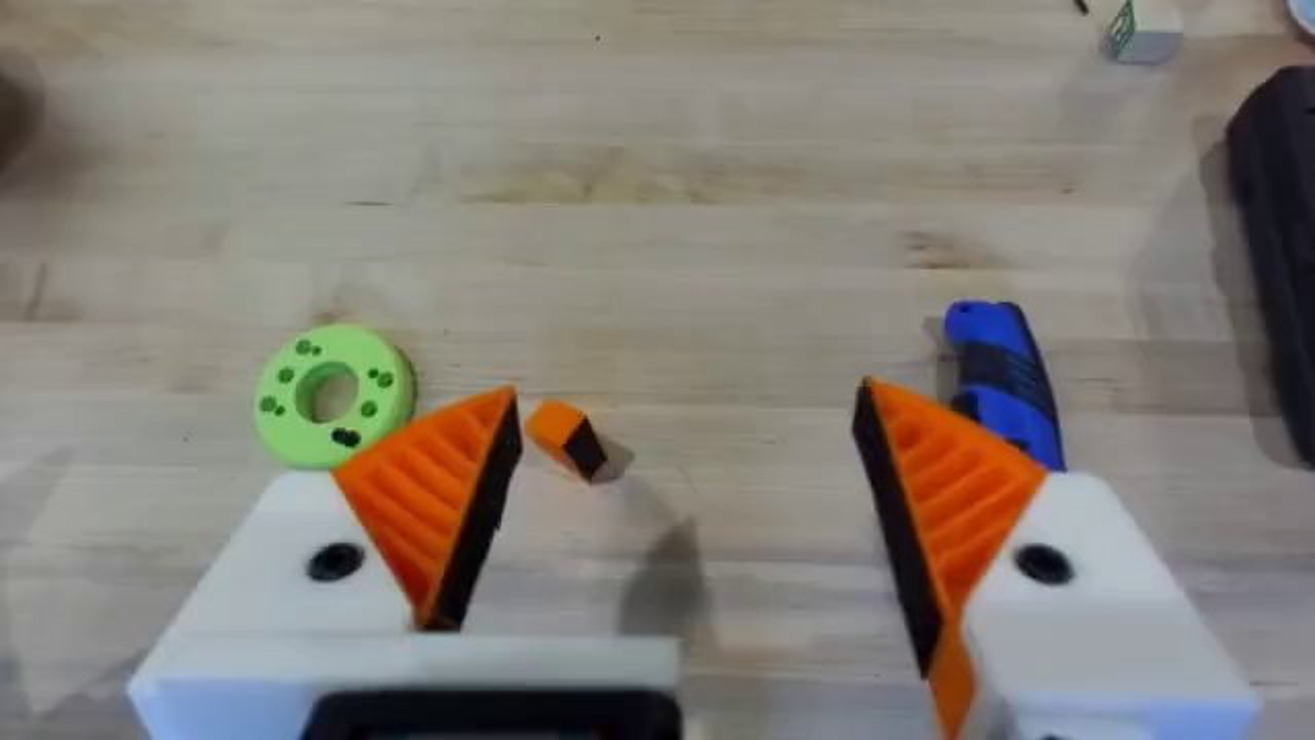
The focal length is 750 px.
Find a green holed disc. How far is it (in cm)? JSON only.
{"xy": [340, 348], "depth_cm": 44.6}
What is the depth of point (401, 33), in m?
0.558
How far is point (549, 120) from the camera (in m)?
0.522
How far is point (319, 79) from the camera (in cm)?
54.7
